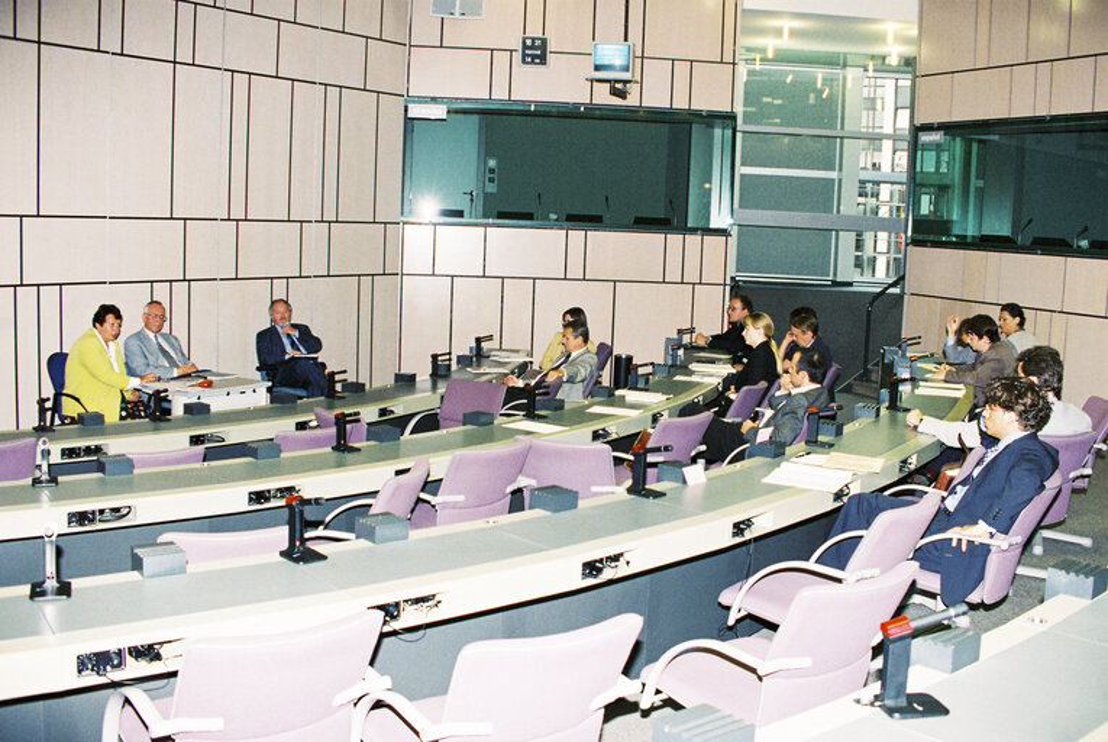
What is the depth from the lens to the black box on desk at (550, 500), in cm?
416.8
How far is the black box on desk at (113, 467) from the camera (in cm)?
453.1
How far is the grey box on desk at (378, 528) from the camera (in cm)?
365.2
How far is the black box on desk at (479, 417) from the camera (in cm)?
610.9
